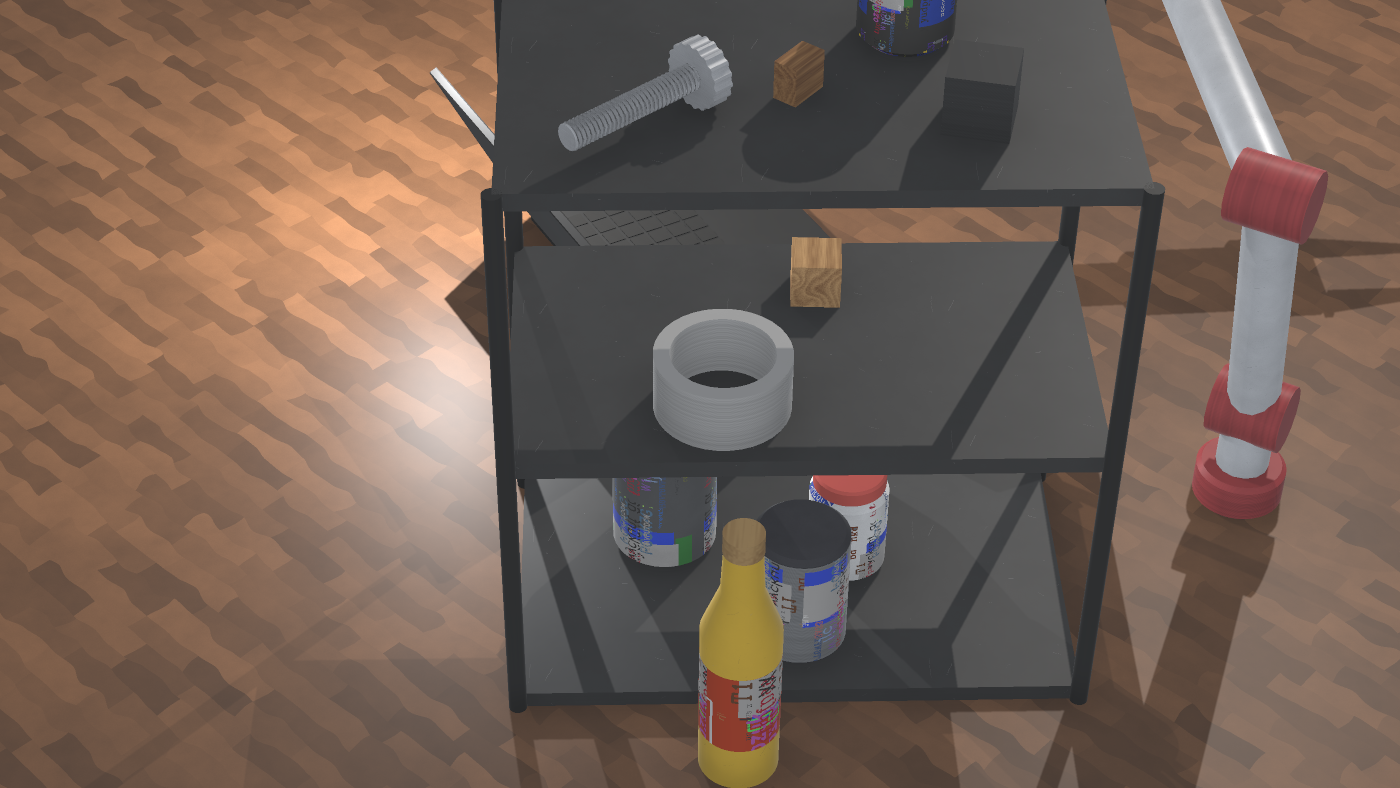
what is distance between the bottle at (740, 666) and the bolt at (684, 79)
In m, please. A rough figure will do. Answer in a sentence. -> It comes to 0.4m.
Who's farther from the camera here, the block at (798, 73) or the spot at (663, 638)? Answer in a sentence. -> I'd go with the spot at (663, 638).
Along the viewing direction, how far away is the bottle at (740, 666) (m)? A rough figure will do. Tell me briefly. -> 1.9m or so.
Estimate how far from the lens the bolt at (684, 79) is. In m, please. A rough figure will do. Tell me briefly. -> 1.7m from the camera.
